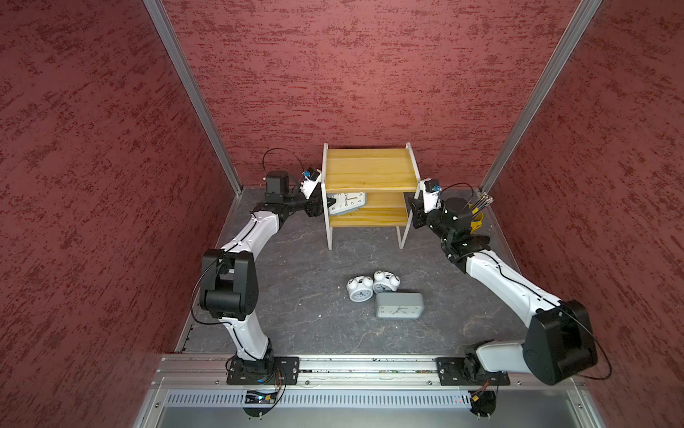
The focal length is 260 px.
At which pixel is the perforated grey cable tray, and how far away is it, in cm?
(457, 398), 72.0 cm
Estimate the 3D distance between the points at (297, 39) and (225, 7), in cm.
20.5
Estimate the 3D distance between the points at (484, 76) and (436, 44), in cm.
21.1
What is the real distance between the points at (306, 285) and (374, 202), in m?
0.389
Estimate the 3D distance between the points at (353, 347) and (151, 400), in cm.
58.1
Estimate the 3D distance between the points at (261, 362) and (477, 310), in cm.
69.7
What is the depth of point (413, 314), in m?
0.841
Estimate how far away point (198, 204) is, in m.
0.954
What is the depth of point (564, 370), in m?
0.422
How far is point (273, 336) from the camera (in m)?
0.819
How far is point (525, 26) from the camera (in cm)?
76.2
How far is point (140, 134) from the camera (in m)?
0.688
